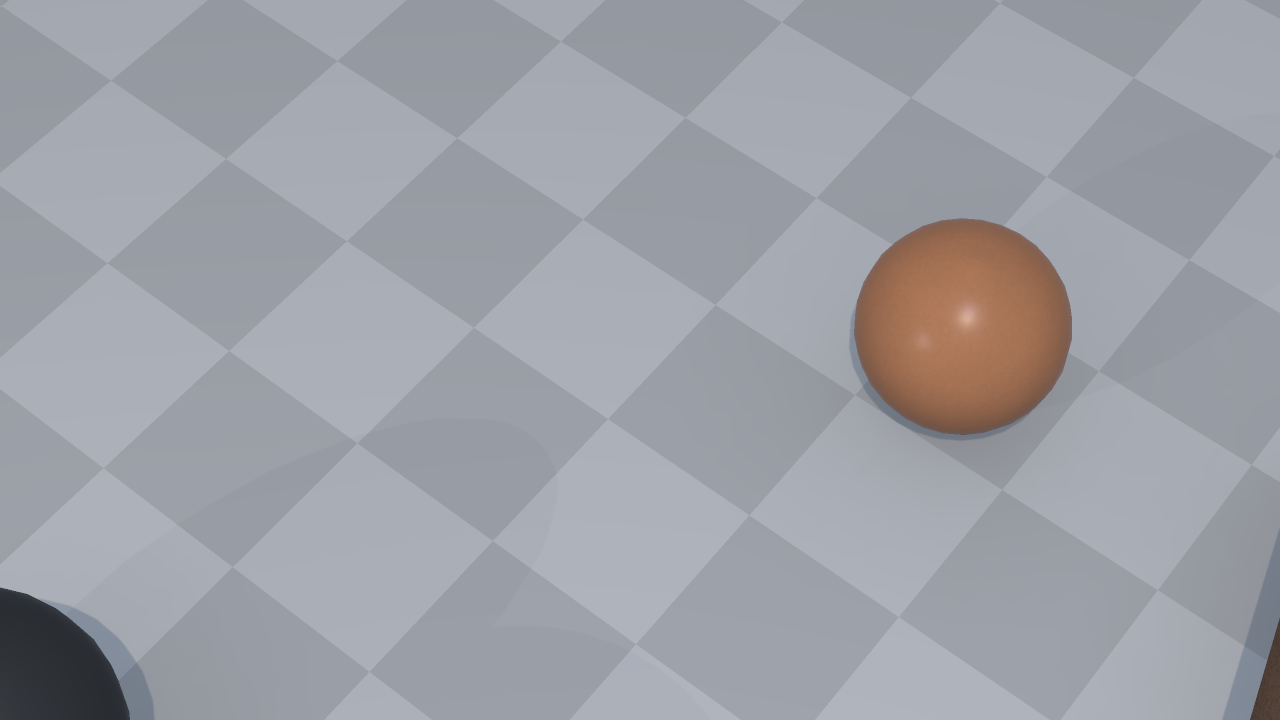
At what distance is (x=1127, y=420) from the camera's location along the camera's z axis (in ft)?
1.51

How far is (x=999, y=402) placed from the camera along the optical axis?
0.43 m

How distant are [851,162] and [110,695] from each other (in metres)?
0.20

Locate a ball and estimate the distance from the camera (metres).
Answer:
(963, 326), 0.425 metres

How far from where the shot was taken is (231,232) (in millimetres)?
486

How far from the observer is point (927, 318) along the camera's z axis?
0.43 metres

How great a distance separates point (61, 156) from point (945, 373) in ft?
0.67

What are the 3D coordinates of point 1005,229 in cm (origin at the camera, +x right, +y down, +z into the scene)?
(7.1, -2.5, 43.9)

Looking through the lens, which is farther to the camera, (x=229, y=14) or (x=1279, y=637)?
(x=229, y=14)

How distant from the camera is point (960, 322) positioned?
1.394ft

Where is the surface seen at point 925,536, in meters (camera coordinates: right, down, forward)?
(0.056, 0.035, 0.444)

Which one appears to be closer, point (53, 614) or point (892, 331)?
point (53, 614)

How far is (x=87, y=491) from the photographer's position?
0.45 metres

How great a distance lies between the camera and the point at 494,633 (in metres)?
0.43

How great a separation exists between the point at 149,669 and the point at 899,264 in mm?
163

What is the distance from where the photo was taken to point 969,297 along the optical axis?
1.395 feet

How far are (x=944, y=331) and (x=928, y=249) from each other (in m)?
0.02
